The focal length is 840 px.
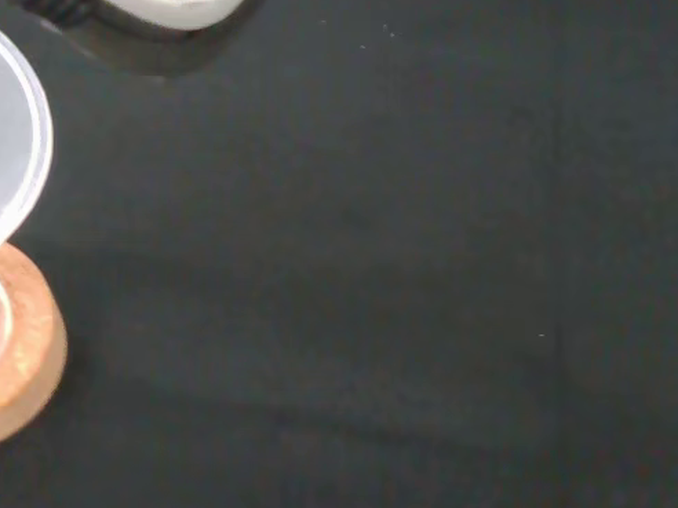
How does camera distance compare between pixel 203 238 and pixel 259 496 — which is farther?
pixel 203 238

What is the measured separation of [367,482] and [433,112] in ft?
0.609

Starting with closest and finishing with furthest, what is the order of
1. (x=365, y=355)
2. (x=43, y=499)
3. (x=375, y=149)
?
(x=43, y=499) < (x=365, y=355) < (x=375, y=149)

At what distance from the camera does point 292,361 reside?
1.152ft

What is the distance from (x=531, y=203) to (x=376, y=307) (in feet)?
0.313

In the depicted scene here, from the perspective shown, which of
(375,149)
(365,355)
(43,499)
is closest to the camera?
(43,499)

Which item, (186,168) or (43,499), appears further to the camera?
(186,168)

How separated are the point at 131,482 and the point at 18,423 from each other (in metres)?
0.047

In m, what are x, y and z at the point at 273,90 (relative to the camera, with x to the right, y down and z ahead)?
(-0.032, -0.080, 0.411)

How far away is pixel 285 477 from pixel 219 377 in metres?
0.048

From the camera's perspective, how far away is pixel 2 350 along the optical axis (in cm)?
30.3

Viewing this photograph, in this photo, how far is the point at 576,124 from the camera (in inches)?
16.76

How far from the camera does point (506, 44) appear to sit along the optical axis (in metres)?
0.443

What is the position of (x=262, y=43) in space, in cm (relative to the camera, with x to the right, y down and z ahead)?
(-3.8, -10.6, 42.3)

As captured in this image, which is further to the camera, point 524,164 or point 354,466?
point 524,164

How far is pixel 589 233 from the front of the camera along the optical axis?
1.306 ft

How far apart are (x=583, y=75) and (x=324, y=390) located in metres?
0.221

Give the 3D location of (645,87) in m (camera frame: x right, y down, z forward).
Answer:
(0.159, -0.087, 0.442)

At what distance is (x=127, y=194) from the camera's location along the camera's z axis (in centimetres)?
37.6

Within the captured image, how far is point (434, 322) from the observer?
1.206 ft

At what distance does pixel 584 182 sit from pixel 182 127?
0.195 m

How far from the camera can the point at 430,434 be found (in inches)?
13.58

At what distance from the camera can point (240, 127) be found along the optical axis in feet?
1.311
